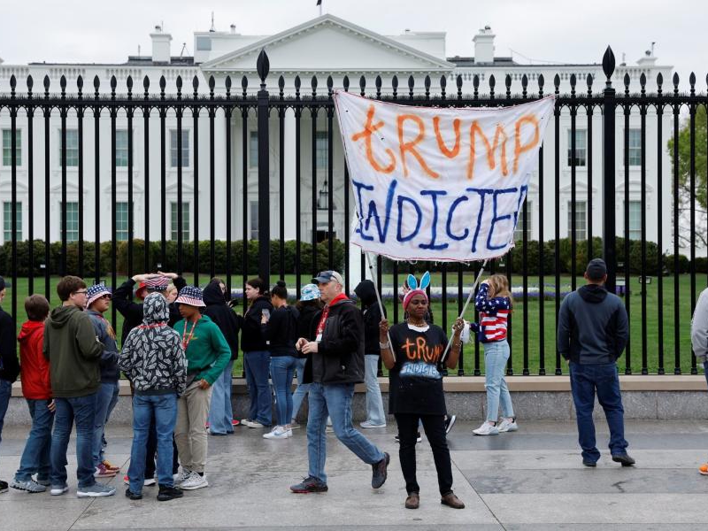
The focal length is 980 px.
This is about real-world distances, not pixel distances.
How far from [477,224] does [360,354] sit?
5.87ft

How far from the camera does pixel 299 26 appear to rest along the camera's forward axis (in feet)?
149

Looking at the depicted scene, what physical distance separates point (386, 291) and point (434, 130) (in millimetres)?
15559

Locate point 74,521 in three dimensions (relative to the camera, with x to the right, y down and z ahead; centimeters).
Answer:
(-194, 178, 674)

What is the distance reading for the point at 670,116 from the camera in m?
54.0

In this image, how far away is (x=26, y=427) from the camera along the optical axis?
10.1 m

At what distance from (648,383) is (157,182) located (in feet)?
109

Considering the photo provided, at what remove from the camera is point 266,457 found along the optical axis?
8.90m

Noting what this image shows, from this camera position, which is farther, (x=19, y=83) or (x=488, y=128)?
(x=19, y=83)

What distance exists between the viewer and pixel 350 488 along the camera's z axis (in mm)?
7695

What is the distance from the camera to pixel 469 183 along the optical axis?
880cm

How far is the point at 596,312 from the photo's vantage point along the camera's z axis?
8.35 meters

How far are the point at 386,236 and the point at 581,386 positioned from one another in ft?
6.92

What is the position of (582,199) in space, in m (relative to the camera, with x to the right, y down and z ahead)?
(9.90, -2.85, 42.31)

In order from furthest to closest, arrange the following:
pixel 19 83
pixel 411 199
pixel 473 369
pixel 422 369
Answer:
pixel 19 83 > pixel 473 369 > pixel 411 199 > pixel 422 369

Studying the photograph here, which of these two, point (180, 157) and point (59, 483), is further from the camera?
point (180, 157)

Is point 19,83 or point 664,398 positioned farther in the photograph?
point 19,83

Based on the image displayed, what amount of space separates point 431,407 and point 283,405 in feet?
10.6

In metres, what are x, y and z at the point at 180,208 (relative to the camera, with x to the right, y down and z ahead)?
(-1.78, -0.58, 9.95)

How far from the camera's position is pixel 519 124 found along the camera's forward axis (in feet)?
29.9

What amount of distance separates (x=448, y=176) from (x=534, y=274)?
24.0 m

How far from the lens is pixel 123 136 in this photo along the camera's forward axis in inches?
1569

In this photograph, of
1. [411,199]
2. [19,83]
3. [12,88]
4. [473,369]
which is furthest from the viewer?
[19,83]
